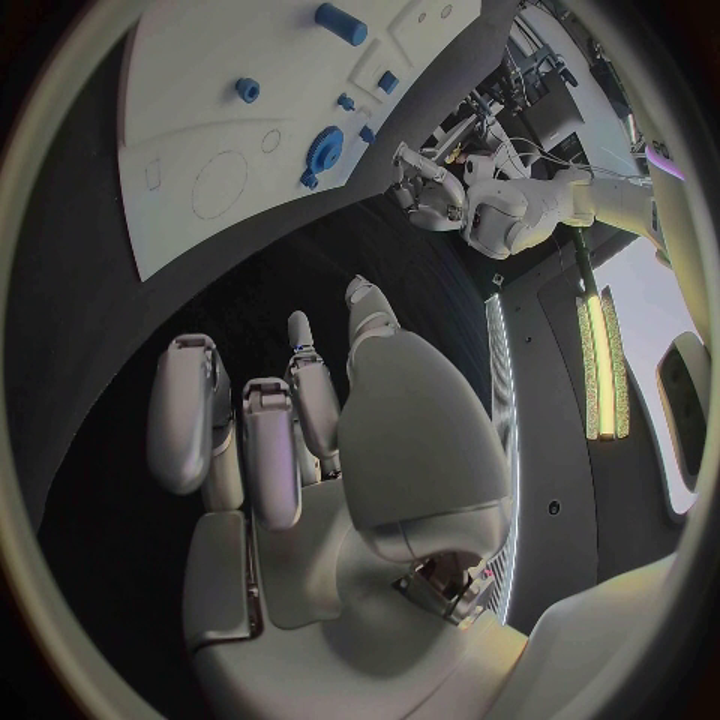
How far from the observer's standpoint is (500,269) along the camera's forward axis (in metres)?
2.462

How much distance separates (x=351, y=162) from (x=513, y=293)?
3.106 m

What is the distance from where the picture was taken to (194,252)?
0.597ft

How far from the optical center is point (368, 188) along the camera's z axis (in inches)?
22.22

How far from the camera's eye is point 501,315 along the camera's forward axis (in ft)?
7.554

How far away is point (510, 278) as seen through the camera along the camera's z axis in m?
2.461

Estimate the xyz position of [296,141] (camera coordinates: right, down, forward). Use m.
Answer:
(-0.066, -0.201, 0.176)

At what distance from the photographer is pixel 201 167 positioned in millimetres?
108

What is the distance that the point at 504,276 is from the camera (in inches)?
97.71

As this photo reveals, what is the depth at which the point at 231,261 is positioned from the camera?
0.268 meters

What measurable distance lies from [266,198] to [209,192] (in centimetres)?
9.8

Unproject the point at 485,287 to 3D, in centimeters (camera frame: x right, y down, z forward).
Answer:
(198.7, -88.2, 262.5)

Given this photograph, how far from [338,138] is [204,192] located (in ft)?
0.602

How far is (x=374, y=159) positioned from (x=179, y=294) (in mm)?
474

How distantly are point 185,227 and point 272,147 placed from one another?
108mm

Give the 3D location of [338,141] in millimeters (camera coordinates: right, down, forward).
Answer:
(-22, -239, 216)

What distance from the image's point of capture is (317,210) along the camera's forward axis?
406mm

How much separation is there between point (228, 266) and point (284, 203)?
0.392 feet
